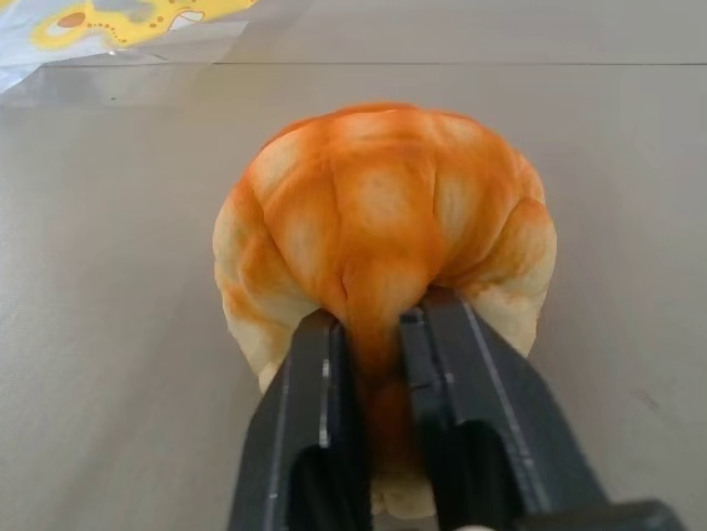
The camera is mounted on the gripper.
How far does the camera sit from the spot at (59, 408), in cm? 13.1 centimetres
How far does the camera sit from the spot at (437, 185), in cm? 8.3 centimetres
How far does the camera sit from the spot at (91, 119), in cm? 22.2 centimetres
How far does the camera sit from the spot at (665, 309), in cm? 12.1 centimetres
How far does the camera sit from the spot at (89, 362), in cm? 13.9 centimetres
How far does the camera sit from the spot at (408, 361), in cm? 6.7 centimetres
